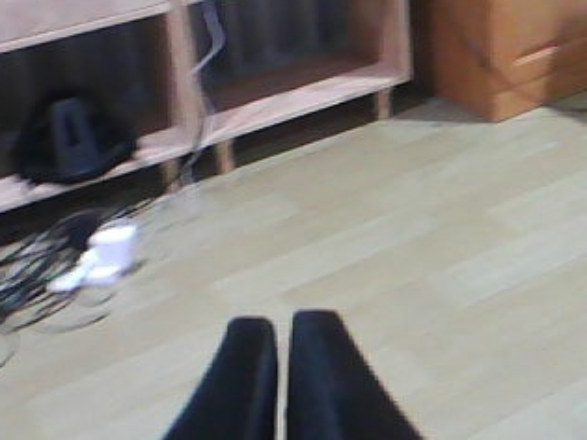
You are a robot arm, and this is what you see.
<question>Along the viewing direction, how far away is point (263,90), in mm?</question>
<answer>Around 2332 mm.</answer>
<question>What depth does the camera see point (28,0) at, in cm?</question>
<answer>Close to 178.4 cm.</answer>
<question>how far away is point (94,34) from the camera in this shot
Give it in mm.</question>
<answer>Around 2235 mm.</answer>
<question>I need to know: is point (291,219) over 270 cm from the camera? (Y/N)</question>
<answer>N</answer>
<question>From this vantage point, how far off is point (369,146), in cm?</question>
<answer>Close to 224.6 cm.</answer>
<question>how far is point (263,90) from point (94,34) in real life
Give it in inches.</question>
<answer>Around 17.4 in, point to point.</answer>
